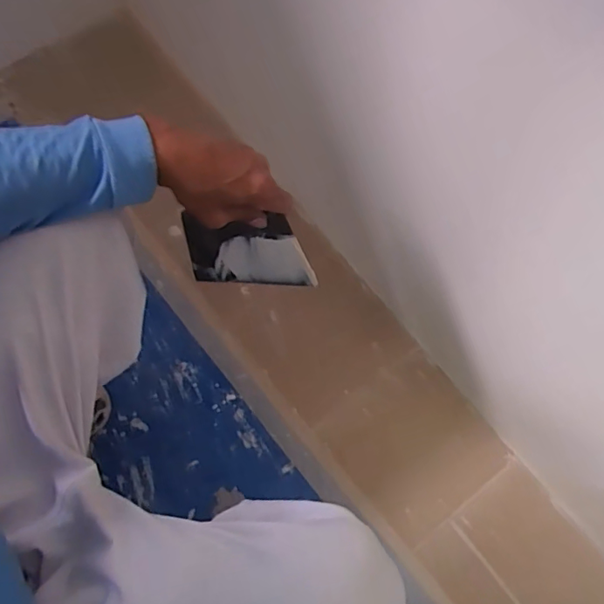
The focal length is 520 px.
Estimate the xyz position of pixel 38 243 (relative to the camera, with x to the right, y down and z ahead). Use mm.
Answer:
(-218, -49, 430)

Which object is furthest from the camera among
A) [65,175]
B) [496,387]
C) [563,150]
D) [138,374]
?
[138,374]

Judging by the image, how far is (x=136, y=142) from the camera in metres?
0.41

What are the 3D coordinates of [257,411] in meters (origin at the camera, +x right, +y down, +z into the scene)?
(-0.063, 0.157, 0.746)

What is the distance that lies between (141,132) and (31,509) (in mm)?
341

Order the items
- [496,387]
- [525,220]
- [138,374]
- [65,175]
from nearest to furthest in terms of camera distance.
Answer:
[65,175]
[525,220]
[496,387]
[138,374]

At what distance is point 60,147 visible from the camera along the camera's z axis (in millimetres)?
395

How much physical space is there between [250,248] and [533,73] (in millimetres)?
308

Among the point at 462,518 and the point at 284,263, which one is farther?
the point at 462,518

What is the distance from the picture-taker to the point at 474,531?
68.9 cm

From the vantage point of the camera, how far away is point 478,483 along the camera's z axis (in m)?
0.71

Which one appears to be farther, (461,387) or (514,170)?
(461,387)

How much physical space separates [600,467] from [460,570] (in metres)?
0.23

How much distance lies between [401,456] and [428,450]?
0.133 ft

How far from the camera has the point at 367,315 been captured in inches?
30.61

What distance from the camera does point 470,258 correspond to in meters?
0.61

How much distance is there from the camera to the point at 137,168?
41.5cm

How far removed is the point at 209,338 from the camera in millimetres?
783

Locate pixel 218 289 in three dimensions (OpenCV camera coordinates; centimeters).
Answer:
(-12.9, -2.0, 80.7)

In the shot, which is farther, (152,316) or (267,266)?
(152,316)

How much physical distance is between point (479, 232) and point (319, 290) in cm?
28.5

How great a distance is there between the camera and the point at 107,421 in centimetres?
72.7

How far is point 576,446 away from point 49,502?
21.61 inches
